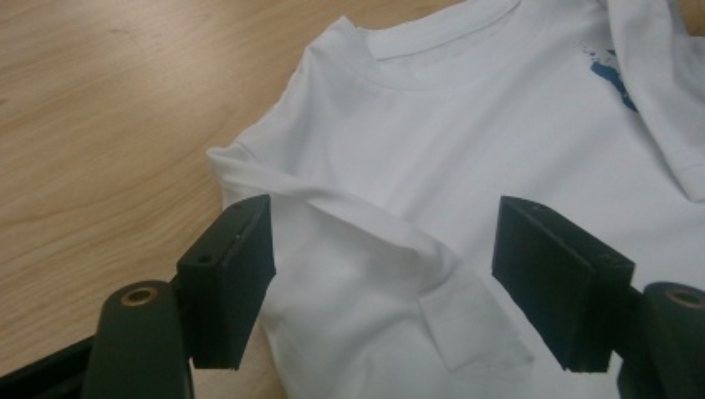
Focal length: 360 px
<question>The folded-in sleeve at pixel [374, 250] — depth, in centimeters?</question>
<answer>Roughly 12.4 cm</answer>
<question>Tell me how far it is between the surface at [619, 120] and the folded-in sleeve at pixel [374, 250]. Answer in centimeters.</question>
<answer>Roughly 14.1 cm</answer>
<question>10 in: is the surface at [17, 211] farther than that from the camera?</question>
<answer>Nope</answer>
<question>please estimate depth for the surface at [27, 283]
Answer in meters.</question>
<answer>Roughly 0.119 m</answer>
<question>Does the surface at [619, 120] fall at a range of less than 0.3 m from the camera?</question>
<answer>Yep</answer>
